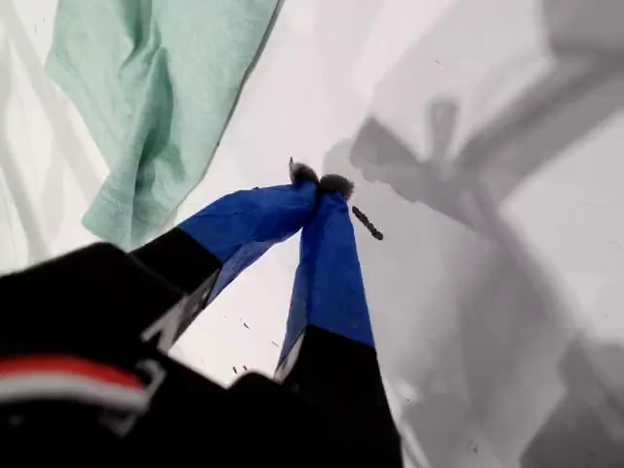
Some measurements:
please estimate depth for the spot at (617,329)
(Unit: cm) Round it.
Answer: 14cm
Compute the depth of the spot at (427,288) in camera coordinates. (Unit: cm) Round it.
Answer: 18cm
Determine the distance from the spot at (85,158) to the spot at (449,232). (Unit: cm) Round it.
Answer: 29cm
